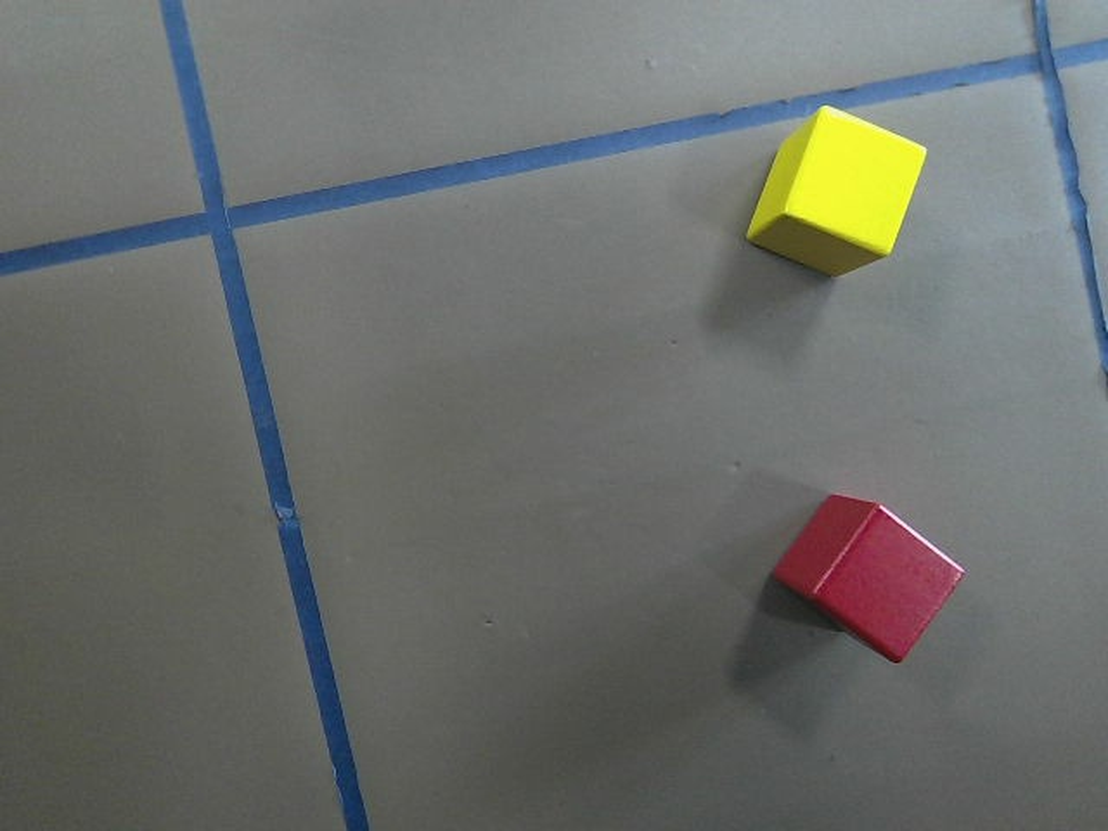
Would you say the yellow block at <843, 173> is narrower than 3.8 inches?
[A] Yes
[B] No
[A] Yes

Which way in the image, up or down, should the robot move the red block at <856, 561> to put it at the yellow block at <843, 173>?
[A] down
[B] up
[B] up

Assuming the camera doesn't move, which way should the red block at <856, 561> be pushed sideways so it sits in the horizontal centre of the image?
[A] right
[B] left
[B] left

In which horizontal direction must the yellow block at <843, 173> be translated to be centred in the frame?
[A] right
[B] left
[B] left

